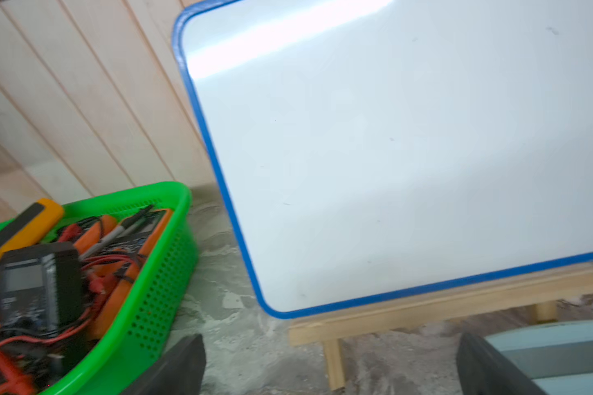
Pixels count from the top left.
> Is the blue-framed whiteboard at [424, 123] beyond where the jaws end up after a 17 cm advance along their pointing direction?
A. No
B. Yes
A. No
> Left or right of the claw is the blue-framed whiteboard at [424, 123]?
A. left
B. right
B. right
